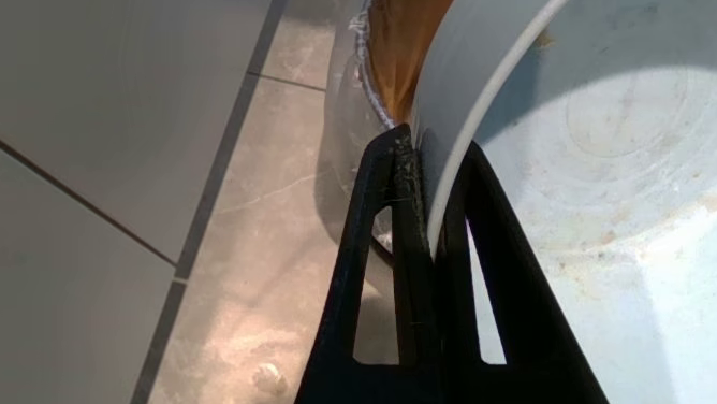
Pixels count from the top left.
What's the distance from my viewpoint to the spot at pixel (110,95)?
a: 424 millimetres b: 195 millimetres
a: 424 millimetres
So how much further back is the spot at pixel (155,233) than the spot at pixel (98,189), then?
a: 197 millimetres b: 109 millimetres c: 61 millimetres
b: 109 millimetres
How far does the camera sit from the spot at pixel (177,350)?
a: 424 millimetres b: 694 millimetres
b: 694 millimetres
